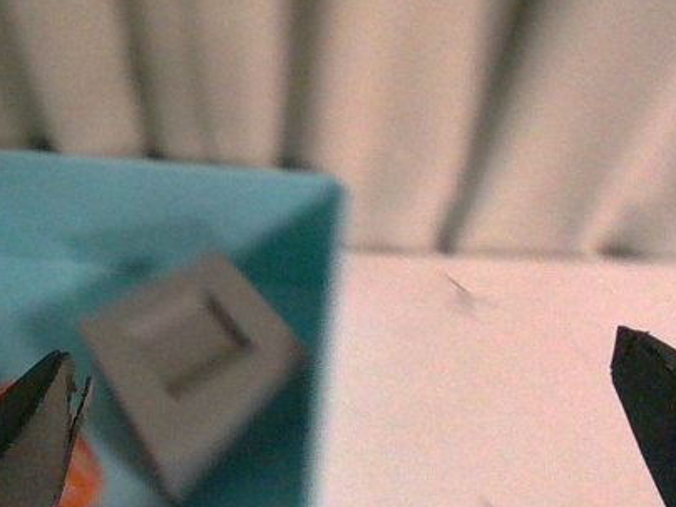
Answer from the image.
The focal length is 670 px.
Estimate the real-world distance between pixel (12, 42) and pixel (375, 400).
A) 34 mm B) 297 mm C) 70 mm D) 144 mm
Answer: B)
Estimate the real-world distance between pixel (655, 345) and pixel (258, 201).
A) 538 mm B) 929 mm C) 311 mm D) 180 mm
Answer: C)
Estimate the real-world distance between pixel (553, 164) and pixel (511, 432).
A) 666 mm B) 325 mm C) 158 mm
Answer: C)
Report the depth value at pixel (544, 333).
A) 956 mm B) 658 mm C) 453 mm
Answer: C)
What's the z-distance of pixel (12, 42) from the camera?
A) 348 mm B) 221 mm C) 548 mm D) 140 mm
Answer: A)
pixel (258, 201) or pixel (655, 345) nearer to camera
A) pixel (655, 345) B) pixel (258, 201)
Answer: A)
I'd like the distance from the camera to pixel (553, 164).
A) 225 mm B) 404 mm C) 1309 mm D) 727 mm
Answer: B)
